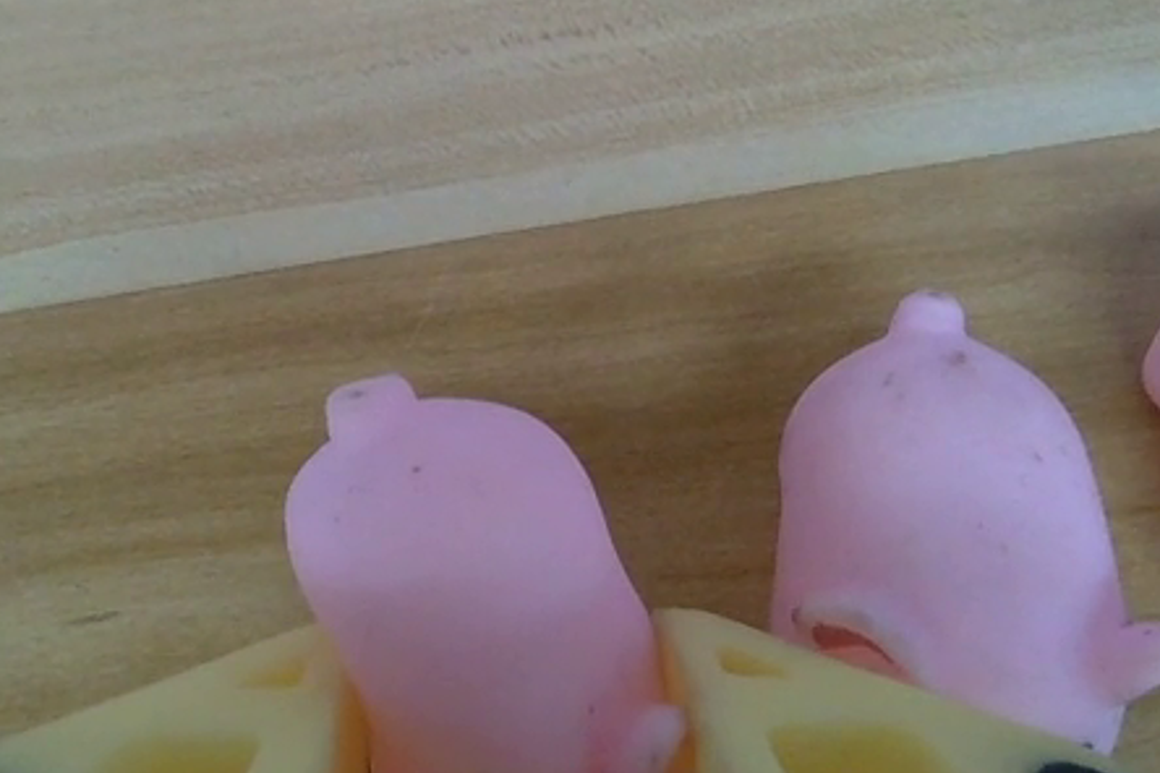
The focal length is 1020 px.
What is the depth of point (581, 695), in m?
0.073
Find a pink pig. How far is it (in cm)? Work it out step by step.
Position in the image: (471, 594)
Opposite edges: (343, 659), (645, 610)
Size in pixels = sqrt((645 - 343)^2 + (659 - 610)^2) = 306 px
Physical size: about 2.4 cm
Distance = focal length * physical size / size in pixels = 1020 * 2.4 / 306 = 8.0 cm
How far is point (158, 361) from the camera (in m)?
0.131
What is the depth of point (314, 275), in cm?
13.6
